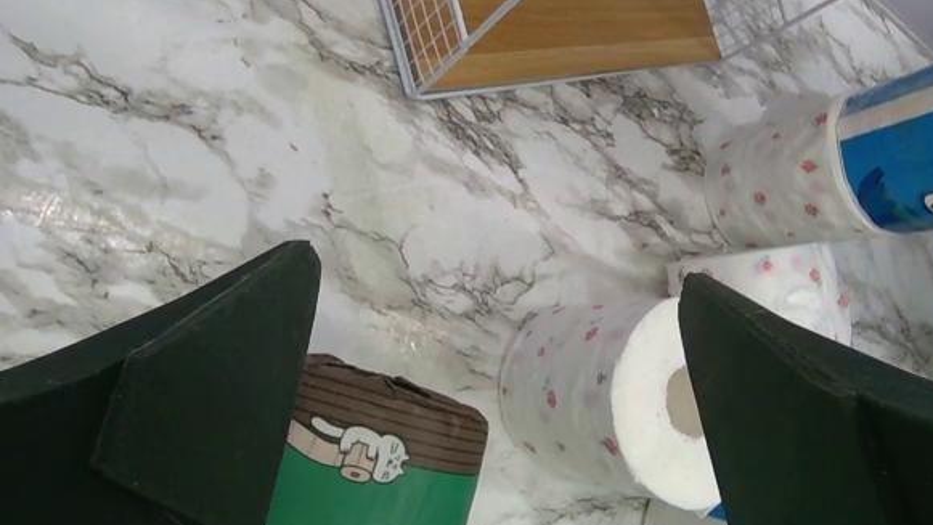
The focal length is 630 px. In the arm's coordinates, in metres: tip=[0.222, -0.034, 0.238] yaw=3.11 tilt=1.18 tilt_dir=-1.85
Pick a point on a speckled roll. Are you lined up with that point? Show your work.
Speckled roll: at (619, 395)
Going straight down, the gripper lands at: (293, 330)
Offset right in the image ≈ 0.132 m
Offset up in the image ≈ -0.032 m
Image right, in the arm's axes = (cos(yaw), sin(yaw)) = (cos(3.11), sin(3.11)) = (-1.000, 0.032)
Image up, in the arm's axes = (-sin(yaw), cos(yaw)) = (-0.032, -1.000)
Move = offset right × image right + offset up × image up = 0.132 × (-1.000, 0.032) + (-0.032) × (-0.032, -1.000) = (-0.131, 0.036) m
New position = tip + move = (0.222, -0.034) + (-0.131, 0.036) = (0.091, 0.002) m
Length of the move = √((-0.131)² + 0.036²) = 0.136 m
Lined up (within 0.02 m)? 0.136 ≥ 0.02, so no
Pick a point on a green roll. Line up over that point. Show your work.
Green roll: at (378, 492)
Going straight down, the gripper lands at: (293, 330)
Offset right in the image ≈ 0.017 m
Offset up in the image ≈ -0.066 m
Image right, in the arm's axes = (cos(yaw), sin(yaw)) = (cos(3.11), sin(3.11)) = (-1.000, 0.032)
Image up, in the arm's axes = (-sin(yaw), cos(yaw)) = (-0.032, -1.000)
Move = offset right × image right + offset up × image up = 0.017 × (-1.000, 0.032) + (-0.066) × (-0.032, -1.000) = (-0.015, 0.067) m
New position = tip + move = (0.222, -0.034) + (-0.015, 0.067) = (0.207, 0.033) m
Length of the move = √((-0.015)² + 0.067²) = 0.069 m
Lined up already (within 0.02 m)? 0.069 ≥ 0.02, so no
